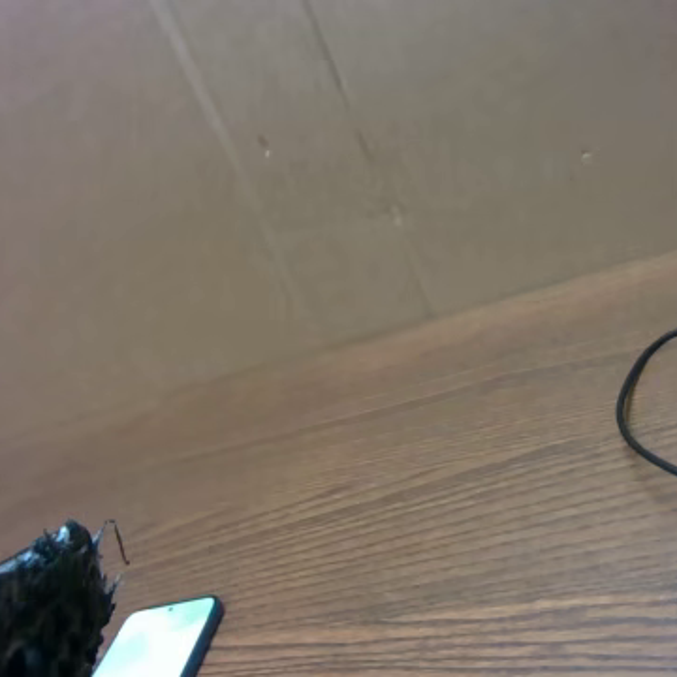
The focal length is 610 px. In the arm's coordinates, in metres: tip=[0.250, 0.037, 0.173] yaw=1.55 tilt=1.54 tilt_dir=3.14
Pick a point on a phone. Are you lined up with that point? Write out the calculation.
Phone: at (162, 640)
Spot straight below the gripper: below the picture
Gap right in the picture ≈ -0.240 m
Gap up in the picture ≈ 0.179 m
Picture right, in the arm's axes = (cos(yaw), sin(yaw)) = (cos(1.55), sin(1.55)) = (0.021, 1.000)
Picture up, in the arm's axes = (-sin(yaw), cos(yaw)) = (-1.000, 0.021)
Move = gap right × picture right + gap up × picture up = -0.240 × (0.021, 1.000) + 0.179 × (-1.000, 0.021) = (-0.184, -0.236) m
Target = tip + move = (0.250, 0.037) + (-0.184, -0.236) = (0.066, -0.199) m
Distance to move = √((-0.184)² + (-0.236)²) = 0.299 m
Lined up (within 0.02 m)? 0.299 ≥ 0.02, so no
